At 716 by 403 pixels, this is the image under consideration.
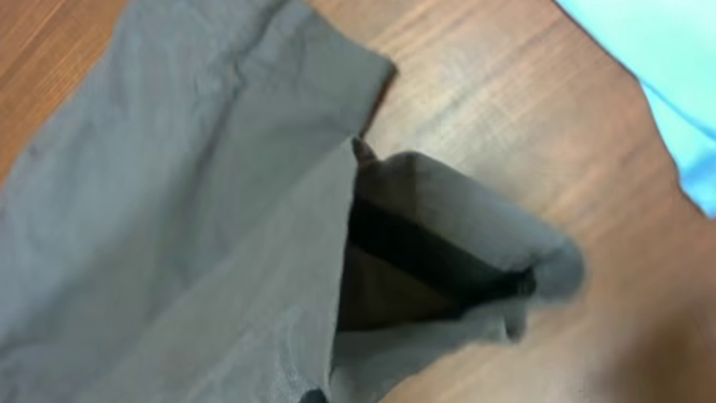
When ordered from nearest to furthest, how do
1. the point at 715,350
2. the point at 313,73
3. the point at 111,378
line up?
the point at 715,350, the point at 313,73, the point at 111,378

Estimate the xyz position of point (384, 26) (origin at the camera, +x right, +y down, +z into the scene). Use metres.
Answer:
(0.019, -0.123, 0.370)

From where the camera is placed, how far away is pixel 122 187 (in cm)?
42.7

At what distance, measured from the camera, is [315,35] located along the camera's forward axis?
1.262ft

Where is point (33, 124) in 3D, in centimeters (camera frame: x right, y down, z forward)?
(-30.0, -7.2, 46.4)

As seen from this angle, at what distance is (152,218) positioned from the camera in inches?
16.41

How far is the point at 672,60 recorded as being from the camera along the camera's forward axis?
309 millimetres

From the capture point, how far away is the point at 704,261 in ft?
1.027

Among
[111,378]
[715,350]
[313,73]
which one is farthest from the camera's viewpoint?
[111,378]

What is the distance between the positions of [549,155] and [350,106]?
14.0cm

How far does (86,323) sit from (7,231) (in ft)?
0.409

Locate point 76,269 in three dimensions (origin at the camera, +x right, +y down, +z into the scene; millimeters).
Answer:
(-248, 60, 436)

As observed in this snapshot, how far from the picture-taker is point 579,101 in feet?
1.095

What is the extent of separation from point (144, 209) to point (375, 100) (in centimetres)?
21.0

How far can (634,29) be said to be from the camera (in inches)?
12.38

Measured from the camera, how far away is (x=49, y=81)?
0.459m

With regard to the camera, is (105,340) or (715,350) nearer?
(715,350)

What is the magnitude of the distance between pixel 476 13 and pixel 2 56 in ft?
1.424

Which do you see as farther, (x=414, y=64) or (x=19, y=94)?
(x=19, y=94)

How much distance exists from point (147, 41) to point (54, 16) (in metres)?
0.108

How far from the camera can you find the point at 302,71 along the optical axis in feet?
1.271

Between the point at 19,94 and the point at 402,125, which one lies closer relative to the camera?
the point at 402,125

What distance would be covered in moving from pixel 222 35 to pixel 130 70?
0.302 ft
